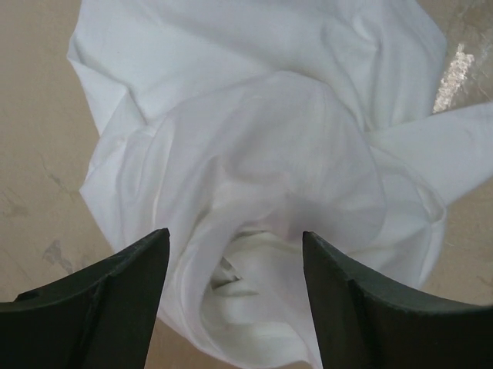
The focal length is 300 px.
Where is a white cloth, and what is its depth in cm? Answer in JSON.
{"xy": [259, 122], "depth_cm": 19.1}
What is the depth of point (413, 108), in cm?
20.3
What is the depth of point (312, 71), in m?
0.20
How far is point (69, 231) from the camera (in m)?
0.31
